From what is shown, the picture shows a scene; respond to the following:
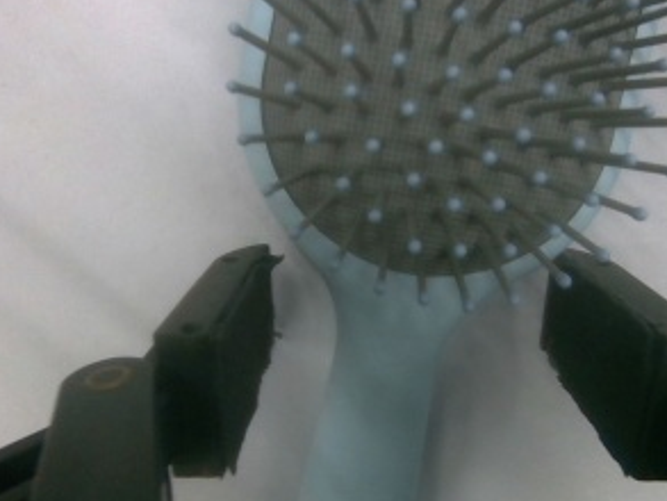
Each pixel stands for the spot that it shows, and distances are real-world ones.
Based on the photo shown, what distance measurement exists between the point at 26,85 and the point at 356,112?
0.075 m

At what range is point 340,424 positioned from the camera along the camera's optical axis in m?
0.091

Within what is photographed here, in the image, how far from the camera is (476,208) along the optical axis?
3.23 inches

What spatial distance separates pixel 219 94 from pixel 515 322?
0.082m

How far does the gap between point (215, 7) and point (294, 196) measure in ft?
0.160

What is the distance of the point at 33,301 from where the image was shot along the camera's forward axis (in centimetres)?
11.6

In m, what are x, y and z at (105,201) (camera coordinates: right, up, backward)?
(-0.050, 0.011, -0.111)

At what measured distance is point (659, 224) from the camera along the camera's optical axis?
0.346 ft

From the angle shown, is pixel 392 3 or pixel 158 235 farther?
pixel 158 235

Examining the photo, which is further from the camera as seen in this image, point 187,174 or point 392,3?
point 187,174

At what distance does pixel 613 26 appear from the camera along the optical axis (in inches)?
2.85

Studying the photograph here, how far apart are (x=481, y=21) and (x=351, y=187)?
0.033 meters

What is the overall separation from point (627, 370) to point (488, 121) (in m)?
0.043

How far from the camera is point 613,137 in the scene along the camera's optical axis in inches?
3.05

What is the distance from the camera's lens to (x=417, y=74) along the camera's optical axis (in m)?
0.078

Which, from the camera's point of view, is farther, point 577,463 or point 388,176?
point 577,463

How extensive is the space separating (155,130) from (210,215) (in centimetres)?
2.1

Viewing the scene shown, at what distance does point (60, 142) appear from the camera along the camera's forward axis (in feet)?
0.358

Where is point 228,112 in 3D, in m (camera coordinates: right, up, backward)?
(-0.022, 0.029, -0.106)

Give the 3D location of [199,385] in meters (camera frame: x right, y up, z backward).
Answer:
(-0.017, -0.018, -0.066)

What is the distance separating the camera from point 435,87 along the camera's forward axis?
0.078 meters
